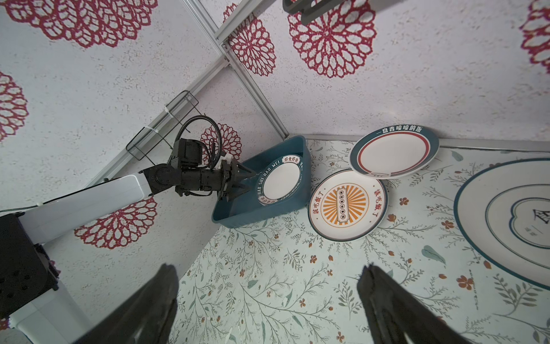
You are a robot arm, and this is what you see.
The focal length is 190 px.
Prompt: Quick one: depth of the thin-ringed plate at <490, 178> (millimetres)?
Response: 310 mm

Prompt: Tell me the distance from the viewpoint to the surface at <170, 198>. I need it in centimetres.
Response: 66.4 cm

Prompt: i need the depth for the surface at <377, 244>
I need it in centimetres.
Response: 35.8 cm

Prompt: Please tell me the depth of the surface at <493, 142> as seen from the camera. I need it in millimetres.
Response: 358 mm

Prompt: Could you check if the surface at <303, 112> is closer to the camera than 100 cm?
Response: yep

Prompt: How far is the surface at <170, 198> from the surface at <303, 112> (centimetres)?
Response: 54.7 cm

